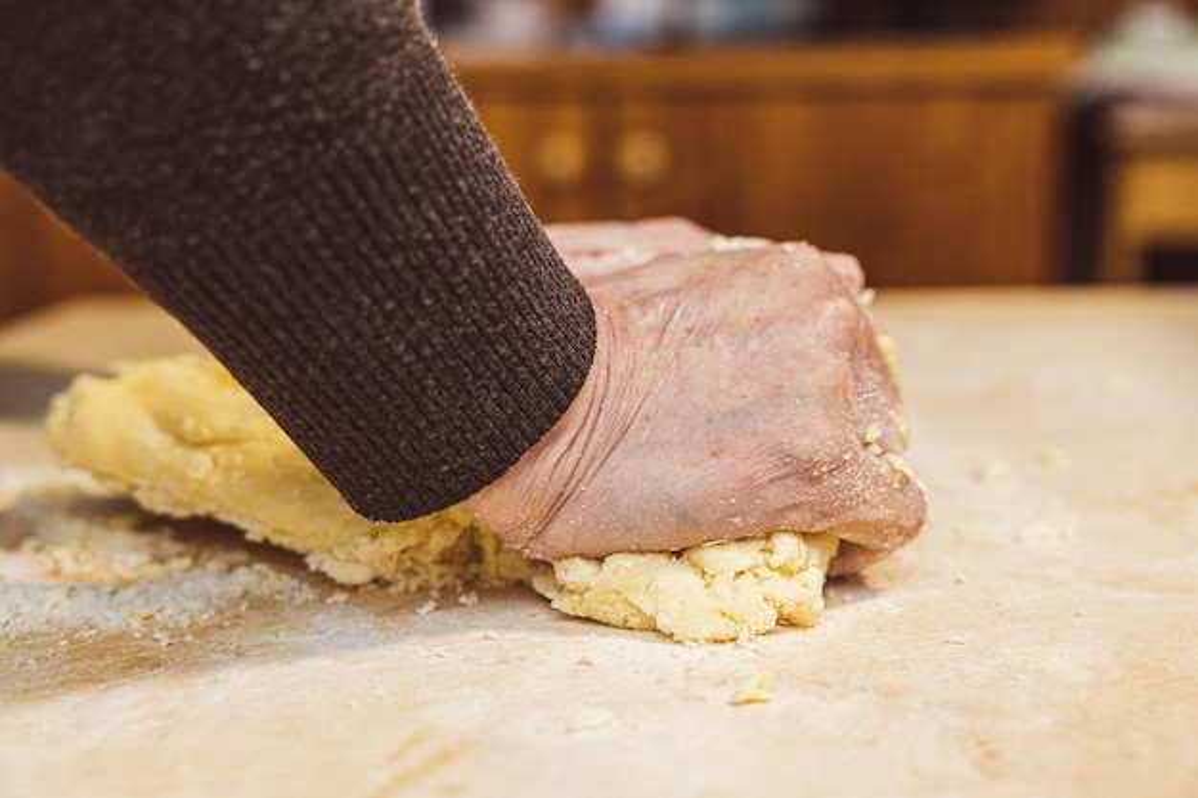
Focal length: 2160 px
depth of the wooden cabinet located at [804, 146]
approx. 2244 mm
